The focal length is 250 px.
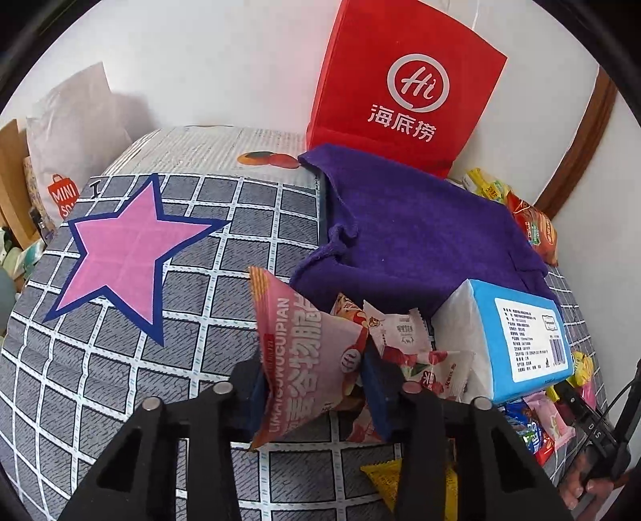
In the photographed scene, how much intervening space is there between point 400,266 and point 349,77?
23.0cm

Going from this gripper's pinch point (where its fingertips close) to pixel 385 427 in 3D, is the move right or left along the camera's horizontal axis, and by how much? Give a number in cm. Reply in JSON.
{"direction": "right", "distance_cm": 2.2}

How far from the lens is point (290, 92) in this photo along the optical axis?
1.037ft

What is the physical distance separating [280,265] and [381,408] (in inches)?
5.41

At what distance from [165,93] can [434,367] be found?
0.519 meters

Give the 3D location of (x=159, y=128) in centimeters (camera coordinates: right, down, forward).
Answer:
(-28.9, -27.7, 32.2)

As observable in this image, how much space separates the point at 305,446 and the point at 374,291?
107 millimetres

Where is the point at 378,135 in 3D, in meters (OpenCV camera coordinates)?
(0.084, -0.191, 0.282)

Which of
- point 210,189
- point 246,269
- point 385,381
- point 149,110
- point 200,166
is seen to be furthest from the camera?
point 149,110

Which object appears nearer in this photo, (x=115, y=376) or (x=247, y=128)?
(x=115, y=376)

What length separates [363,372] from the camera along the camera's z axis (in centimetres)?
9.9

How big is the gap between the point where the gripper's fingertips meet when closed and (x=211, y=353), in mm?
66

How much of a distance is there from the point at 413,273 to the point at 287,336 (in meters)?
0.161

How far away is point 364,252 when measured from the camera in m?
0.217

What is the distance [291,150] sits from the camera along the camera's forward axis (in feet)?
1.063

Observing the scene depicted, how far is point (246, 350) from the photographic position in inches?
5.70

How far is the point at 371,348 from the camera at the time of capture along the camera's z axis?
0.342 feet

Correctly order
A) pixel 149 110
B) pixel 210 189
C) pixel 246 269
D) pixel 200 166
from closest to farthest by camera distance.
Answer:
pixel 246 269
pixel 210 189
pixel 200 166
pixel 149 110

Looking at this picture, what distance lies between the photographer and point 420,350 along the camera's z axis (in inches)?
5.67

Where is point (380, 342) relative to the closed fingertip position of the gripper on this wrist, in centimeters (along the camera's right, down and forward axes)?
(3.7, 0.1, 0.3)

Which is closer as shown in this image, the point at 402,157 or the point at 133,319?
the point at 133,319

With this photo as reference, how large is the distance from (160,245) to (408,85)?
323 mm

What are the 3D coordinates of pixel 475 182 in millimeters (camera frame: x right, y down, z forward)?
(313, -188, 383)

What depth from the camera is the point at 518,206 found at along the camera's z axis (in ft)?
1.049

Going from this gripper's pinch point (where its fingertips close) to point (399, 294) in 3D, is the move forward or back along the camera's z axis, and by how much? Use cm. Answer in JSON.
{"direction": "forward", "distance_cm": 3.4}

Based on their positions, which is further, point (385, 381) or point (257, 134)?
point (257, 134)

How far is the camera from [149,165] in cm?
23.7
